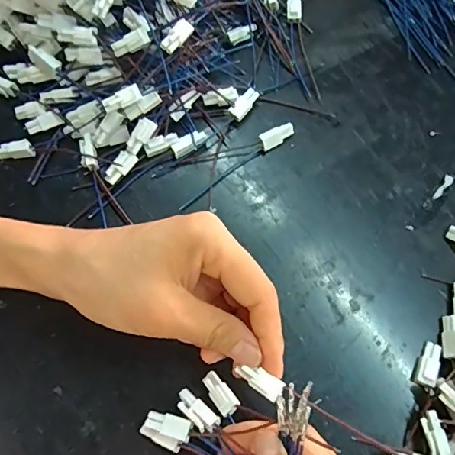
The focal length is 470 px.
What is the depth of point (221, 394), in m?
0.26
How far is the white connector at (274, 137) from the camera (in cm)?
32.8
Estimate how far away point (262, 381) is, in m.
0.23
